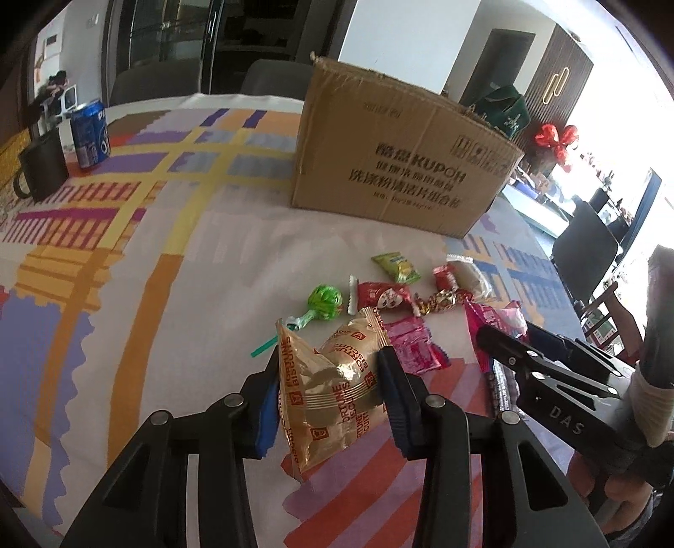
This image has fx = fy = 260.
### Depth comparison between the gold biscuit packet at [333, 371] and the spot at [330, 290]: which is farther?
The spot at [330, 290]

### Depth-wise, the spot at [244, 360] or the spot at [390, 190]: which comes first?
The spot at [244, 360]

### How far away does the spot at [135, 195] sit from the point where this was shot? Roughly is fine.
23 cm

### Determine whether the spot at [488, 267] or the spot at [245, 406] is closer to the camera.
The spot at [245, 406]

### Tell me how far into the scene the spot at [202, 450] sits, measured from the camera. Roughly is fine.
5 cm

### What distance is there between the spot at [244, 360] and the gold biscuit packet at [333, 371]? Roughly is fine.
9 cm

